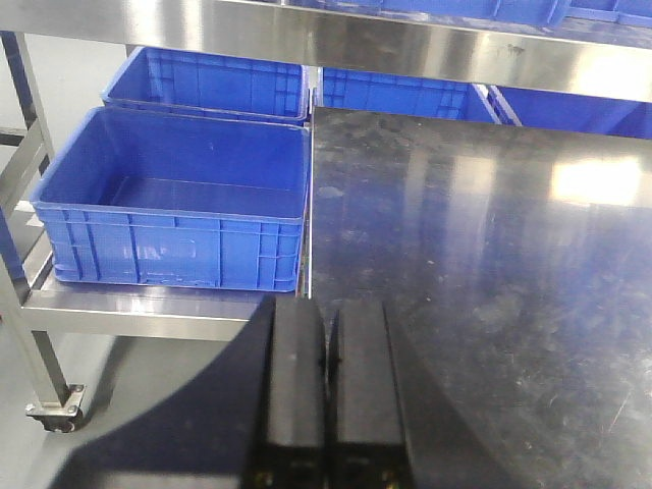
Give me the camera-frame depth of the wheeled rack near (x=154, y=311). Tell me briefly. The depth of the wheeled rack near (x=154, y=311) is 83.6 cm.
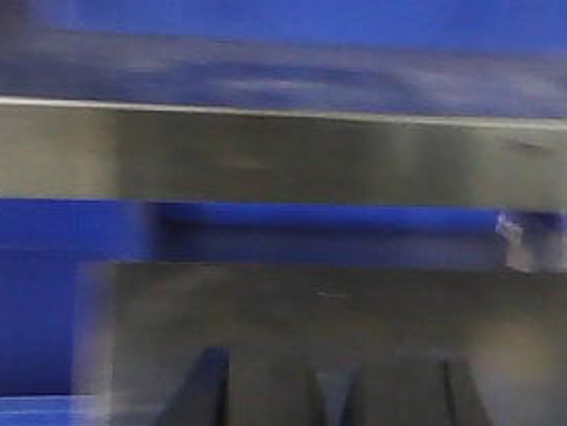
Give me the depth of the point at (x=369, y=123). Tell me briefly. The depth of the point at (x=369, y=123) is 46.2 cm.
